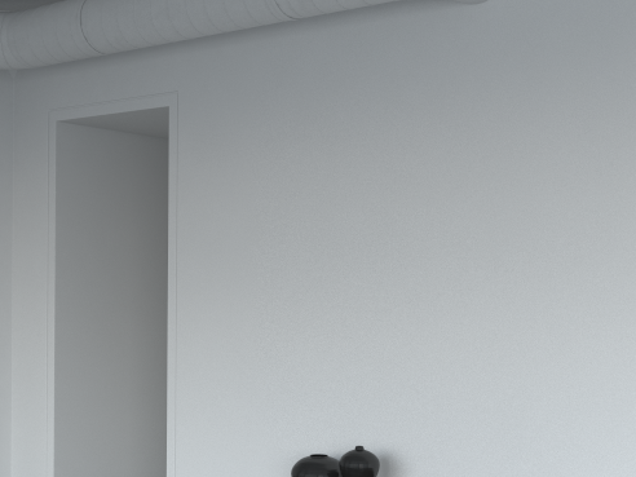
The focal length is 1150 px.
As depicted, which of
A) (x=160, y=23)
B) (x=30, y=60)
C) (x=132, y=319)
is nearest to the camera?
(x=160, y=23)

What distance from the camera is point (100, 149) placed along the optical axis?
22.3ft

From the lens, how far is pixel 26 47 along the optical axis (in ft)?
19.8

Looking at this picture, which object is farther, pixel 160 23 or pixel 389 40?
pixel 160 23

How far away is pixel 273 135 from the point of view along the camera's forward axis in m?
5.47

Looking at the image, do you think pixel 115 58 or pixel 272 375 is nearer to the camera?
pixel 272 375

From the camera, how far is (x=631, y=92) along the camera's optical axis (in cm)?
435

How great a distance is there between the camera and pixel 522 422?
15.0ft

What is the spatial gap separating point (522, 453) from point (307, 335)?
1196 millimetres

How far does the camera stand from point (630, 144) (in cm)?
434

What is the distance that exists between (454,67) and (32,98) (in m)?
2.89

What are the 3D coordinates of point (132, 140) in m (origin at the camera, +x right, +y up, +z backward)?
(-1.14, 0.60, -6.99)

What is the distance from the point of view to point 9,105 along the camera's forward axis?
677 centimetres

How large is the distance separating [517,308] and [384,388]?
75 centimetres

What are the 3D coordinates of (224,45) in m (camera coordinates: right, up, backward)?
(-0.47, 0.95, -5.69)

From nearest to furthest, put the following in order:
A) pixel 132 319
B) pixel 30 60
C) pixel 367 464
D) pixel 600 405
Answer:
pixel 600 405 < pixel 367 464 < pixel 30 60 < pixel 132 319

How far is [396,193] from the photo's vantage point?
5008 mm

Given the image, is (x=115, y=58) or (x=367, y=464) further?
(x=115, y=58)

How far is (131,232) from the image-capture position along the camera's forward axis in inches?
274

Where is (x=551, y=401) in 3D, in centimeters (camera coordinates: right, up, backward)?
(91, -64, -451)

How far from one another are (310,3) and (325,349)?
154cm

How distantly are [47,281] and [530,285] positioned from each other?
3109 millimetres

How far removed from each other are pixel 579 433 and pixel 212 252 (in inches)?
82.7
